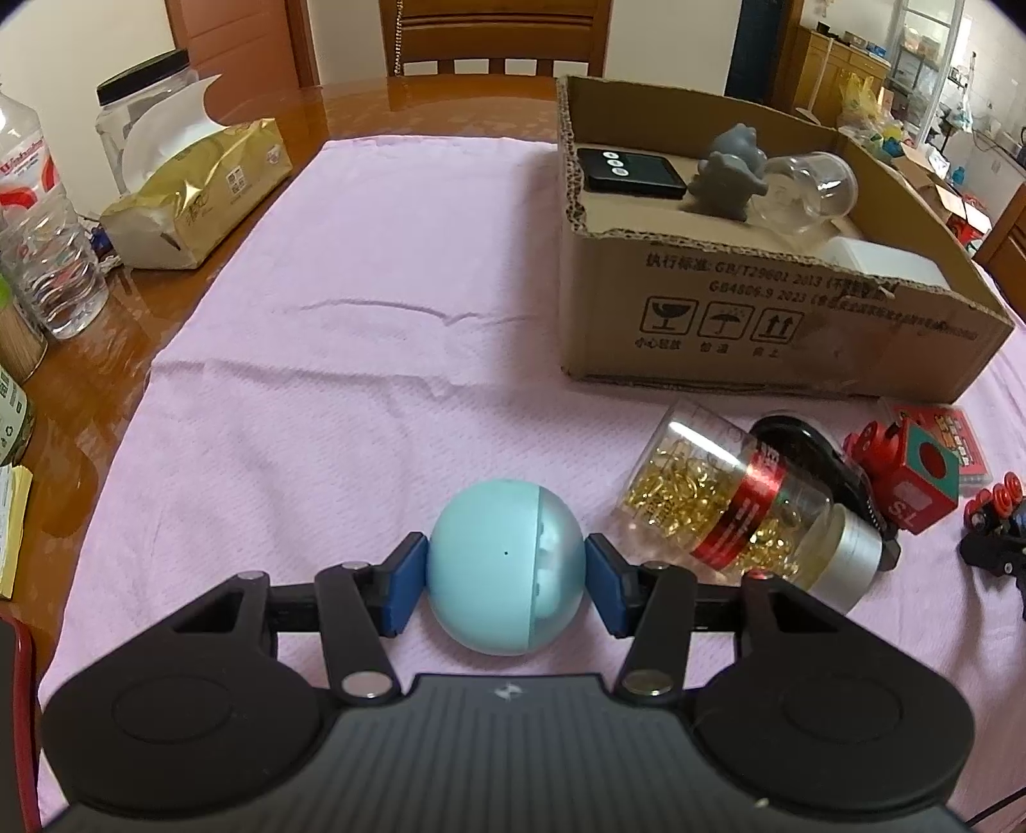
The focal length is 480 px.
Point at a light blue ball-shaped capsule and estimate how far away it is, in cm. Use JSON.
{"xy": [494, 566], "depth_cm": 12.9}
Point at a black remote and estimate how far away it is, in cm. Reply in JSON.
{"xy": [632, 172], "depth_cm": 27.4}
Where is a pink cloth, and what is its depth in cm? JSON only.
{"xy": [352, 359], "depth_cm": 21.2}
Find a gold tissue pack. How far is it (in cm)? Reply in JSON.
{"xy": [192, 192], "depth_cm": 23.4}
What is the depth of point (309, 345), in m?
0.217
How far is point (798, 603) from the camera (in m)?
0.078
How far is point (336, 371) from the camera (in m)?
0.207
